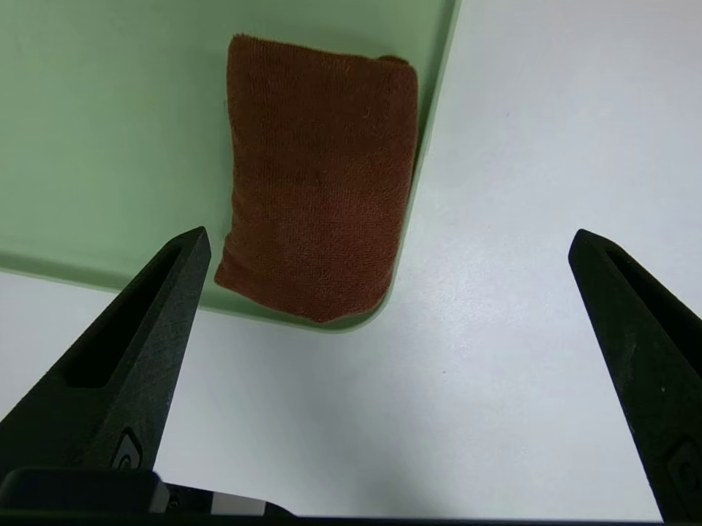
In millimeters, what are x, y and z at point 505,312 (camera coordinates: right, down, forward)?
(94, 30, 288)

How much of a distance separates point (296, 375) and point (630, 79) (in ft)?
0.83

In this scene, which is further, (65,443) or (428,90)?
(428,90)

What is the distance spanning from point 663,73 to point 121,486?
303 mm

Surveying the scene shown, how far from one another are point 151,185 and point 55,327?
0.371 feet

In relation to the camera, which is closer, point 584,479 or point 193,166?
point 193,166

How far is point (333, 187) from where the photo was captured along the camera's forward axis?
0.681 feet

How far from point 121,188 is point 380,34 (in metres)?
0.17

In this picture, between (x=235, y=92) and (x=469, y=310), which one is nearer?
(x=235, y=92)

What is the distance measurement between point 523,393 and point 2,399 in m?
0.34

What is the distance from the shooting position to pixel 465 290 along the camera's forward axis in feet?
0.93

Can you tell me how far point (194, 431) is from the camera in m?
0.31

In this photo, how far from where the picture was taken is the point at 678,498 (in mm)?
76

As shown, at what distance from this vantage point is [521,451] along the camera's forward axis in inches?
12.42

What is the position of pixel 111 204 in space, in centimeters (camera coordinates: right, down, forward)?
(-13.7, -3.4, 26.9)

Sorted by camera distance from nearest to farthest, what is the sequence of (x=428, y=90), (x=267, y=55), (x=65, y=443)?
1. (x=65, y=443)
2. (x=267, y=55)
3. (x=428, y=90)

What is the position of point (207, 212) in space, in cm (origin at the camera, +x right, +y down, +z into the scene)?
(-8.2, -2.9, 27.0)

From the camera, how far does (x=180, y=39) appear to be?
244 mm

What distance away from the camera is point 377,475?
0.32 meters

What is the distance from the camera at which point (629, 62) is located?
25.0 cm

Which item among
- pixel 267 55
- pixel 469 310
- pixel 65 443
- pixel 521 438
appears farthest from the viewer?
pixel 521 438

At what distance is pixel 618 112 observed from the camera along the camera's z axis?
257 millimetres

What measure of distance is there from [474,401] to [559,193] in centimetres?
13.9
